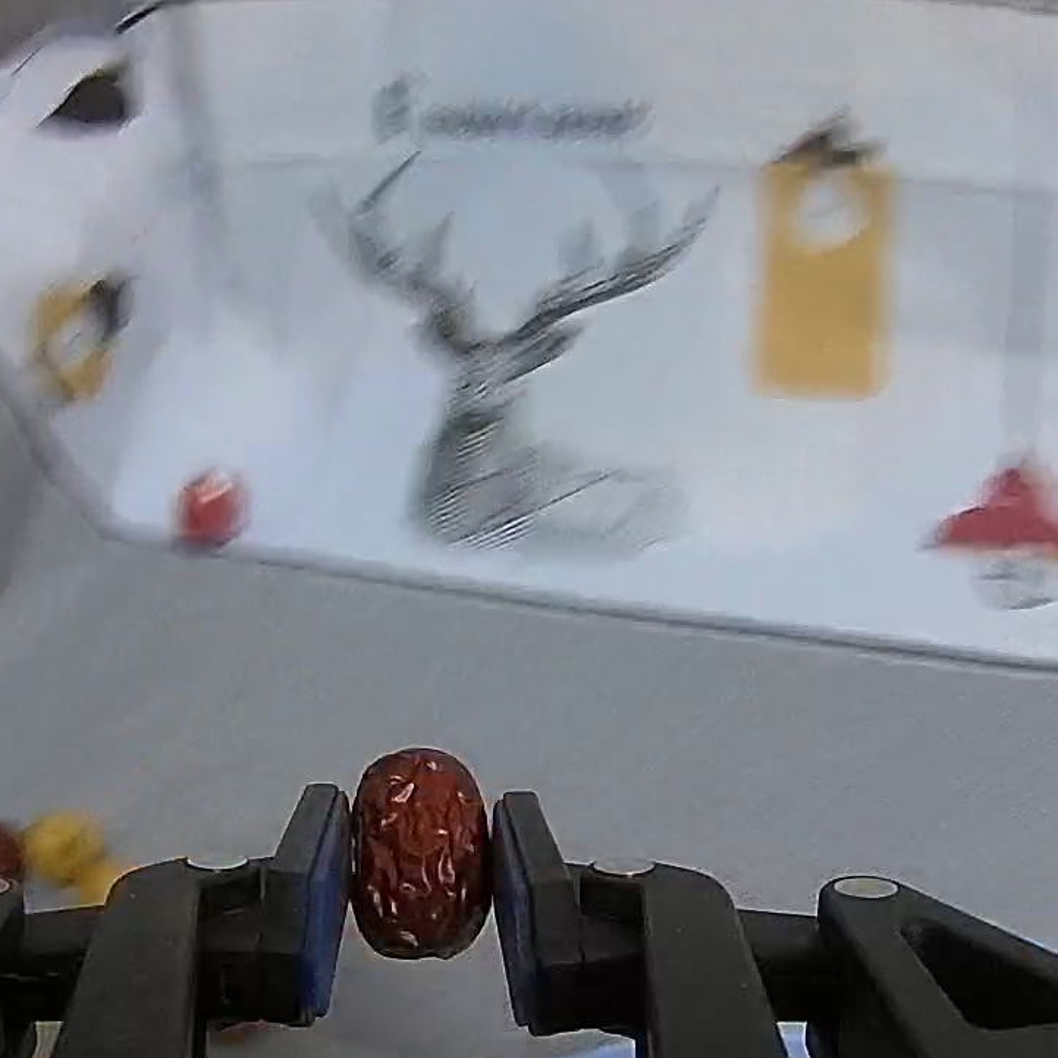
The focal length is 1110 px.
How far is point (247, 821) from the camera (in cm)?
37.8
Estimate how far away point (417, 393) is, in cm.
53.5
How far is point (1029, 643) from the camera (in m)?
0.395
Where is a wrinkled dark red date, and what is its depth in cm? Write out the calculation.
Location: (420, 831)
Opposite edges: (421, 750), (421, 957)
Span in pixels = 957 - 750 = 207 px
Physical span ≈ 2.7 cm
Distance from the camera = focal length · physical span / span in pixels = 1110 · 2.7 / 207 = 14.5 cm
